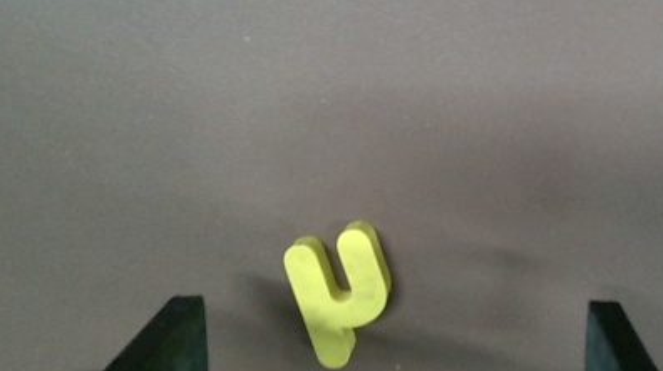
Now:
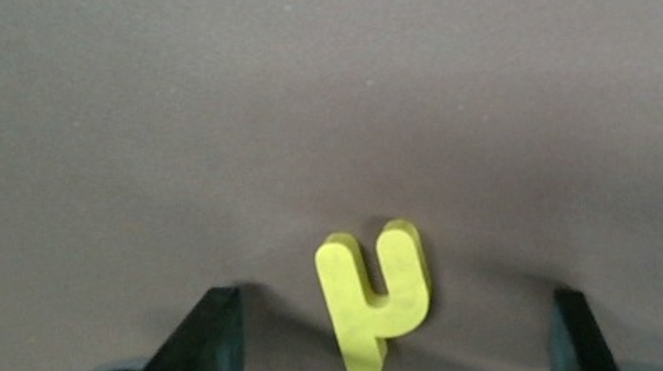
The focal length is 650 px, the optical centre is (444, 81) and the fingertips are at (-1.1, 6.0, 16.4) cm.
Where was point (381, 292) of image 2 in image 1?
[344, 287]
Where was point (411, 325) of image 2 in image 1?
[372, 315]
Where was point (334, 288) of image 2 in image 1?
[301, 286]
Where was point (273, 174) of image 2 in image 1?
[244, 187]
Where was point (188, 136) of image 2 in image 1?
[165, 157]
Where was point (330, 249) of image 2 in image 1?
[297, 252]
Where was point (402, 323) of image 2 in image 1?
[365, 314]
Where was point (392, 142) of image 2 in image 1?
[349, 153]
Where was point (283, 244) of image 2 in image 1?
[256, 247]
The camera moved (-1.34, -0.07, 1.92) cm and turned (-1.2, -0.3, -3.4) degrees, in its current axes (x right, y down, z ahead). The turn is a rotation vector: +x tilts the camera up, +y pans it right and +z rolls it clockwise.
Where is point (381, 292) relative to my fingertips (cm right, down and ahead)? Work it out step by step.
In image 1: (344, 287)
Lens distortion: small
With the camera's turn undone = (344, 287) rotated by (1.2, 0.3, 3.4) degrees = (337, 266)
Parallax in x = 337 − 381 = -44 px
Pixels from centre = 337 − 444 = -107 px
Depth = (focal length × move right − pixels from centre × move ahead) / parallax = (650 × (-1.34) − (-107) × 1.92) / (-44) = (-871 − (-205.44)) / (-44) = -665.56 / (-44) = 15.1 cm
Right of the camera = (x − centre x) × depth / focal length = (381 − 444) × 15.1 / 650 = -1.5 cm
Down from the camera = (y − centre y) × depth / focal length = (292 − 81) × 15.1 / 650 = 4.9 cm
From the fingertips = (right, down, depth) − fingertips = (-1.5, 4.9, 15.1) − (-1.1, 6.0, 16.4) = (-0.4, -1.1, -1.3) cm
If I closed now, would that point be between the fingertips? maybe
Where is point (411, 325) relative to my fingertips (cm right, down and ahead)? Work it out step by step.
In image 1: (372, 315)
Lens distortion: small
With the camera's turn undone = (372, 315) rotated by (1.2, 0.3, 3.4) degrees = (363, 295)
Parallax in x = 363 − 411 = -48 px
Pixels from centre = 363 − 444 = -81 px
Depth = (focal length × move right − pixels from centre × move ahead) / parallax = (650 × (-1.34) − (-81) × 1.92) / (-48) = (-871 − (-155.52)) / (-48) = -715.48 / (-48) = 14.9 cm
Right of the camera = (x − centre x) × depth / focal length = (411 − 444) × 14.9 / 650 = -0.8 cm
Down from the camera = (y − centre y) × depth / focal length = (325 − 81) × 14.9 / 650 = 5.6 cm
From the fingertips = (right, down, depth) − fingertips = (-0.8, 5.6, 14.9) − (-1.1, 6.0, 16.4) = (0.3, -0.4, -1.5) cm
If I closed now, would that point be between the fingertips? yes
